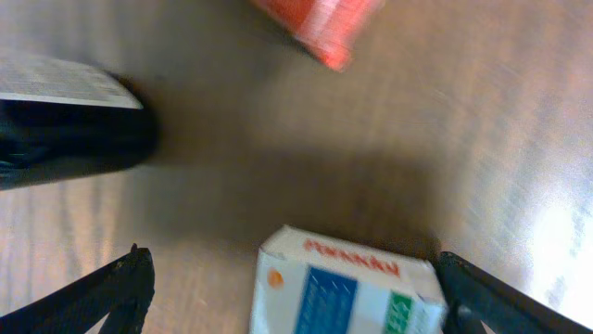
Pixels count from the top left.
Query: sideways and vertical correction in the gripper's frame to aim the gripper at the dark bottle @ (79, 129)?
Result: You'd move 0.068 metres to the left and 0.042 metres up.
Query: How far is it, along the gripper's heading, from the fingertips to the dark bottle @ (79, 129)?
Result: That'd be 0.018 metres.
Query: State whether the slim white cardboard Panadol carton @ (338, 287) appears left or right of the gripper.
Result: Going by the photo, right.
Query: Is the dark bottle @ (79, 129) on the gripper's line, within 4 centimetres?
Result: no
